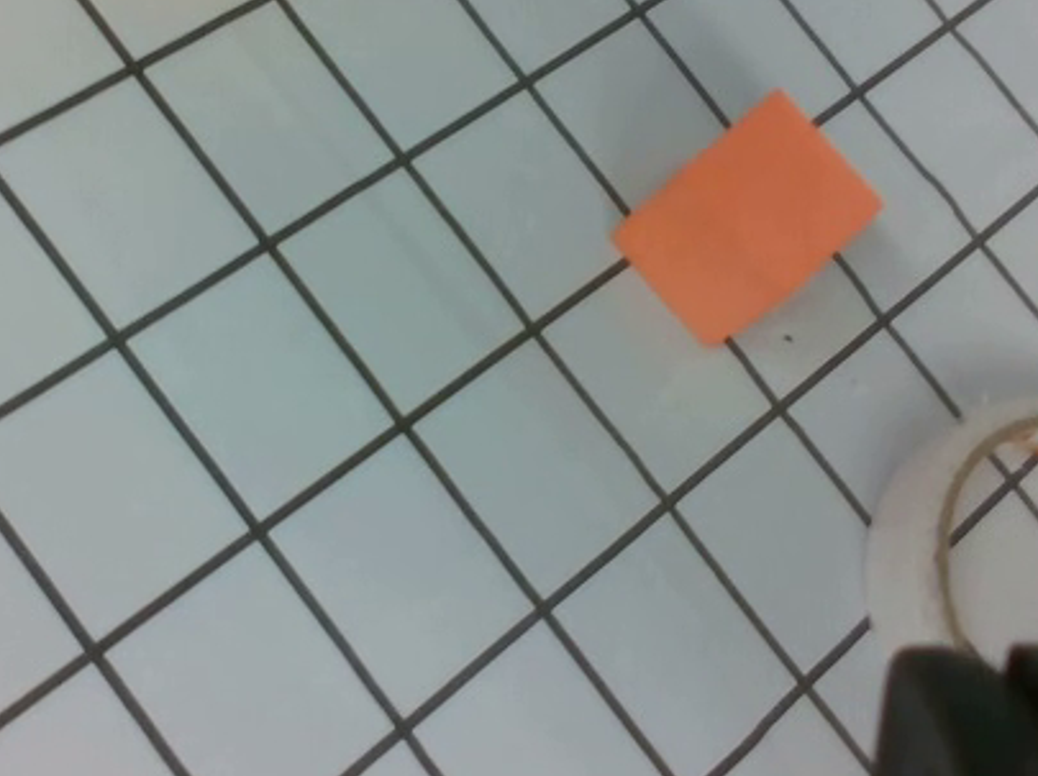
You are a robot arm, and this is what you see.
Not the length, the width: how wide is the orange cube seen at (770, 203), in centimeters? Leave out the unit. 4.9
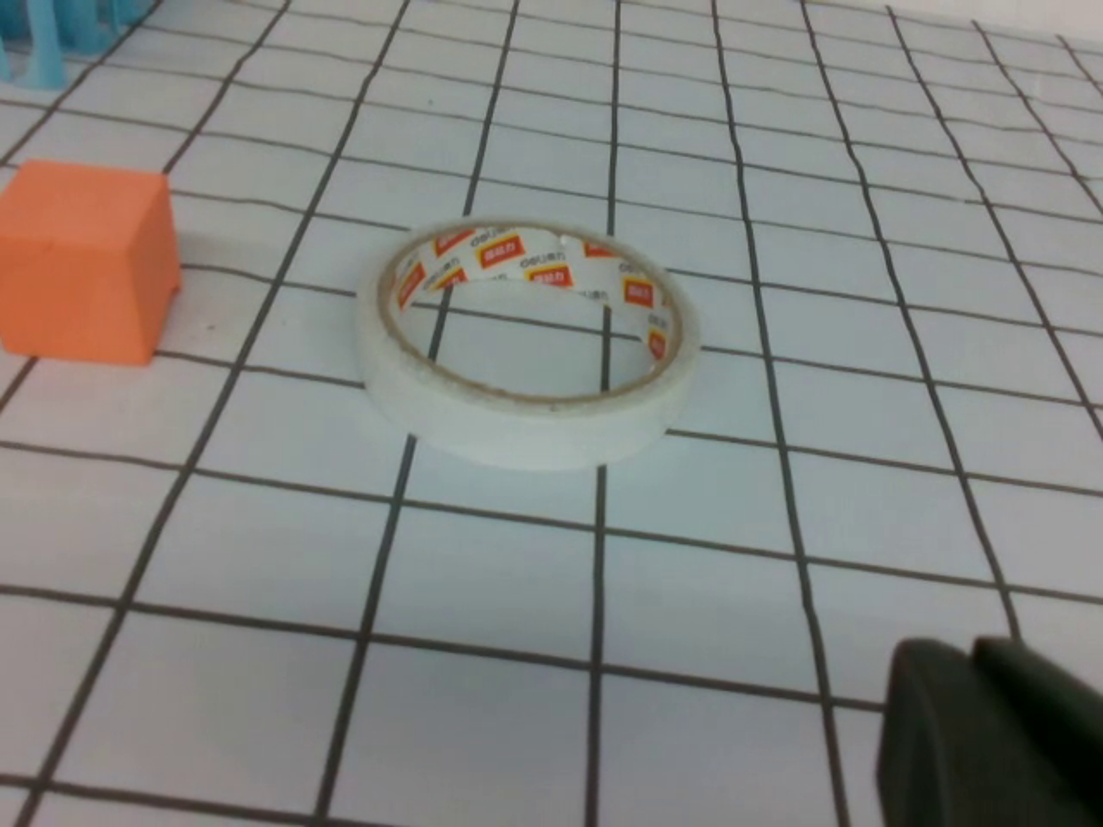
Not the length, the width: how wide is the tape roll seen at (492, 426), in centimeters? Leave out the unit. 8.9
